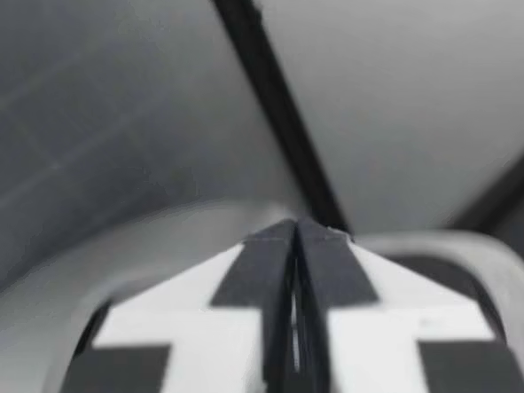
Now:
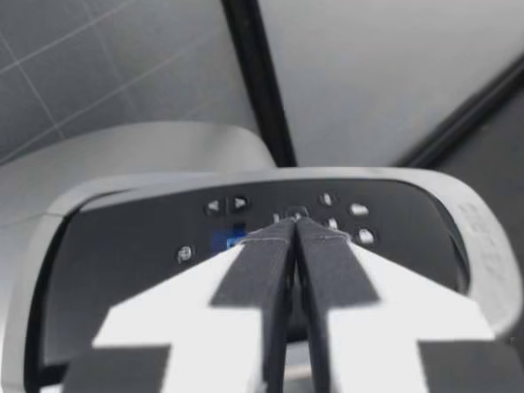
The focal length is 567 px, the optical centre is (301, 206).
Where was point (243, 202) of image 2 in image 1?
hidden
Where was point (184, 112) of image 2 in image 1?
[225, 192]
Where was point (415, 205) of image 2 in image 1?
[444, 278]
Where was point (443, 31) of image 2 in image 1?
[492, 81]
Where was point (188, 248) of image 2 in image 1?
hidden
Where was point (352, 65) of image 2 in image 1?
[395, 126]
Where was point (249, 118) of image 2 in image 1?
[293, 194]
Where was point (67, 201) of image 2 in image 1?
[95, 298]
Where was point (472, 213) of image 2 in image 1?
[511, 282]
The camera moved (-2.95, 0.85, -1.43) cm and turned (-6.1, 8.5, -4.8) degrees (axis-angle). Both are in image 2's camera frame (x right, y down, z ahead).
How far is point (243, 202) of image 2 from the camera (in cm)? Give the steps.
Same point in image 1: hidden, so can't triangulate
Depth by eye ≈ 25.9 cm
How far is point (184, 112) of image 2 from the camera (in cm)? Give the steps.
Same point in image 1: (225, 192)
Lens distortion: small
Without the rotation = (225, 192) rotated by (6.1, -8.5, 4.8) degrees = (140, 120)
Disparity in x = 140 - 184 = -44 px
Pixels from centre = 140 - 301 = -161 px
Depth = (focal length × move right - pixels from centre × move ahead) / disparity = (567 × (-2.95) - (-161) × (-1.43)) / (-44) = (-1672.65 - 230.23) / (-44) = -1902.88 / (-44) = 43.2 cm
